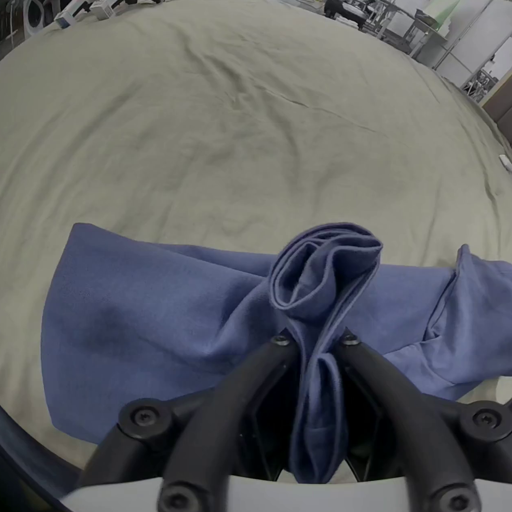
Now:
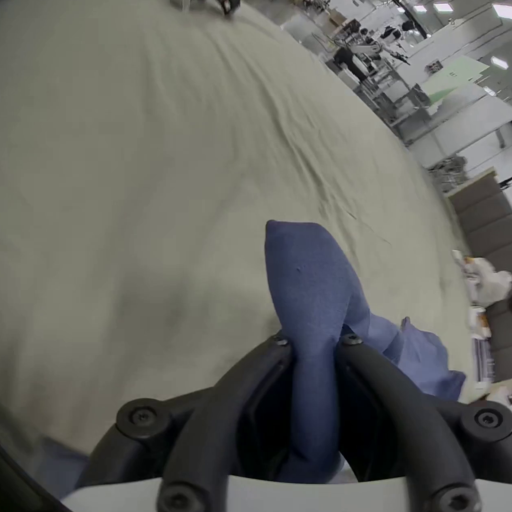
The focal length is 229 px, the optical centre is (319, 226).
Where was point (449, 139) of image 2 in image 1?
[471, 55]
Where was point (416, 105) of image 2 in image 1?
[426, 31]
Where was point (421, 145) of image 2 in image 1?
[444, 69]
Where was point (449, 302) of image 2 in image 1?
[503, 214]
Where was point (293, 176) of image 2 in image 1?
[195, 82]
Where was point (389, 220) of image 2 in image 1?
[376, 110]
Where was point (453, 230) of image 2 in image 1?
[495, 135]
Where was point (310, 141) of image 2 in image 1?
[236, 52]
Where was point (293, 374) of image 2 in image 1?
on the gripper
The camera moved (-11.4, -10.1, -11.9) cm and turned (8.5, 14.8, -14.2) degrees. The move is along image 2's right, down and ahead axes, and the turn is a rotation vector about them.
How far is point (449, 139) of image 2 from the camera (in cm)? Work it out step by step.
In image 1: (471, 55)
Lens distortion: too large to triangulate
Depth ~ 272.1 cm
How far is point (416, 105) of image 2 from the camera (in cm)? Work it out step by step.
In image 1: (426, 31)
Lens distortion: too large to triangulate
Depth ~ 349.9 cm
